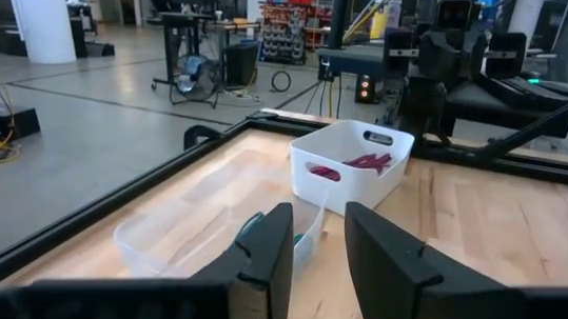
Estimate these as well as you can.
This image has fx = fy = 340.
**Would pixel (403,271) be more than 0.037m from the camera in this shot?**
Yep.

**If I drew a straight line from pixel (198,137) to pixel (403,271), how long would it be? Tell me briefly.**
Roughly 0.691m.

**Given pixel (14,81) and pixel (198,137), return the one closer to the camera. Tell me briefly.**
It looks like pixel (198,137) is nearer.

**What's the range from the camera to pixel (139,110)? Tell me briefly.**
The camera is 3.722m from pixel (139,110).

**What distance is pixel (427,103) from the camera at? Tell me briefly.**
Somewhere near 0.543m.

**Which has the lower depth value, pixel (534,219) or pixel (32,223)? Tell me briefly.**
It looks like pixel (534,219) is nearer.

